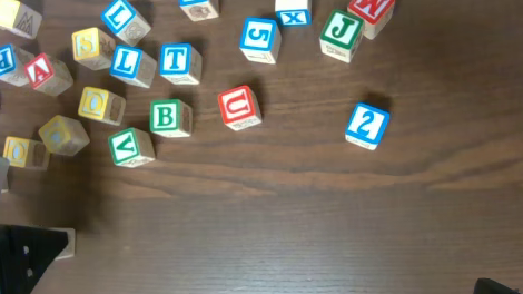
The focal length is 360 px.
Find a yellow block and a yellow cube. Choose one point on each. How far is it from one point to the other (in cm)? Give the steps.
Yellow block: at (94, 100), depth ≈ 36.0 cm
Yellow cube: at (63, 135), depth ≈ 36.5 cm
Difference across the image ≈ 4.7 cm
Depth difference = 36.5 - 36.0 = 0.5 cm
Straight-line distance = √(difference across the image² + depth difference²) = √(4.7² + 0.5²) = 4.7 cm
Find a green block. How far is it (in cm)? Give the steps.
Location: (341, 31)
Edges: (327, 23), (358, 37)
Apparent span = √((358 - 327)² + (37 - 23)²) = 34 px
True span ≈ 3.0 cm
Depth = focal length × true span / apparent span = 360 × 3.0 / 34 = 31.8 cm
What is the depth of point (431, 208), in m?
0.32
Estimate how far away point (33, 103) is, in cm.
41.0
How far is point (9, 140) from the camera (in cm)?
37.9
